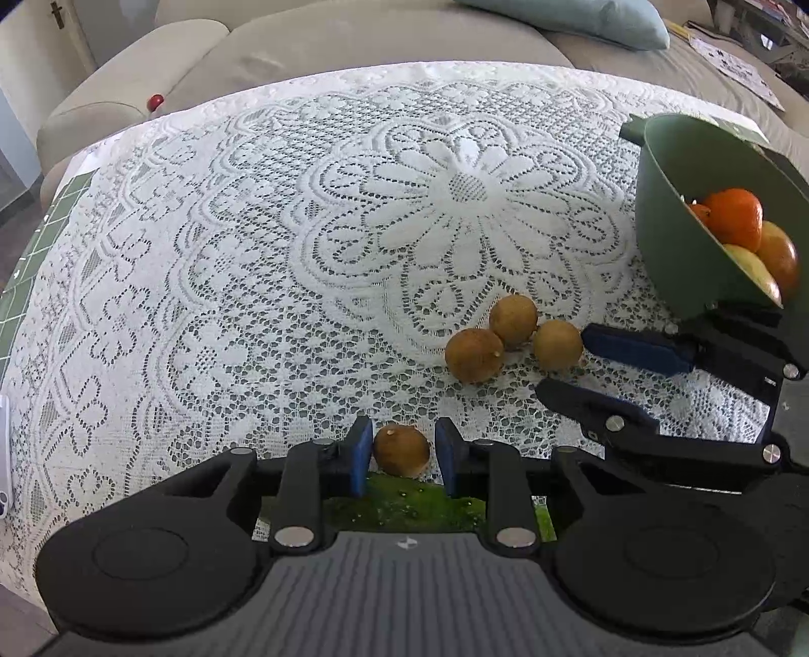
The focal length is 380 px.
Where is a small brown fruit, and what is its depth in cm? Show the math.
Position in the image: (512, 318)
Opposite edges: (498, 300), (530, 336)
Size in the image = sqrt((530 - 498)**2 + (336 - 300)**2) = 48 px
Physical size ~ 2.4 cm
Depth = focal length * physical size / size in the image = 380 * 2.4 / 48 = 19.0 cm
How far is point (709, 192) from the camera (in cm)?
22.3
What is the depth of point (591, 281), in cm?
21.5
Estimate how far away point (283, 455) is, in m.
0.17
